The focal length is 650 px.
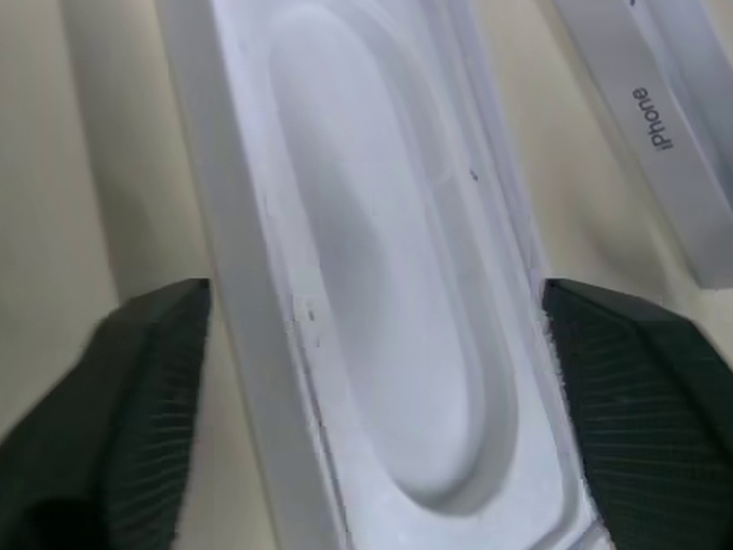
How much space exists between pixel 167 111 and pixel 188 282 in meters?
0.040

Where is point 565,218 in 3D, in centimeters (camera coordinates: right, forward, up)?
(7.0, 23.3, 2.0)

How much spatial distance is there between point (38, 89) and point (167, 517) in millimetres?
77

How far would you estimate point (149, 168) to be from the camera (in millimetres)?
120

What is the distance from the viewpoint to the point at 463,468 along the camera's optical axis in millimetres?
161

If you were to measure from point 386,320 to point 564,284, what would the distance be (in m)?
0.058

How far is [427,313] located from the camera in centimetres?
16.5

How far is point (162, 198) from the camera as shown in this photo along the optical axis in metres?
0.121

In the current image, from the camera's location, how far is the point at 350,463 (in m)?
0.121

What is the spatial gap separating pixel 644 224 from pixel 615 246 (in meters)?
0.033

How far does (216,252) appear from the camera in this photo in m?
0.125

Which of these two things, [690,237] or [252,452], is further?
[690,237]

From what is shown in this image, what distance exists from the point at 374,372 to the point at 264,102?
0.210 feet

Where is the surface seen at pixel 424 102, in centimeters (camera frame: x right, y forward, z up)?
(1.5, 17.5, 4.7)

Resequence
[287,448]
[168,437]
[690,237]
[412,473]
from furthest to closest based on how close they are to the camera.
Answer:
[690,237], [412,473], [287,448], [168,437]

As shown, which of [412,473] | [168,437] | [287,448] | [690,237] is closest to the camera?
[168,437]

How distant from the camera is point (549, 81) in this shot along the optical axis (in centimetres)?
24.5

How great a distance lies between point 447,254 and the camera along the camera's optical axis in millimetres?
175

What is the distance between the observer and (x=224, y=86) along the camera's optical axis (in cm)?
12.0

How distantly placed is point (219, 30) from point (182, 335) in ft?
0.206

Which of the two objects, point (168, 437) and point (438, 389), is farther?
point (438, 389)

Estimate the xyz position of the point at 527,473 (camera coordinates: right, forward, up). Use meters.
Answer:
(0.041, 0.170, -0.051)

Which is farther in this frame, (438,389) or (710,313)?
(710,313)
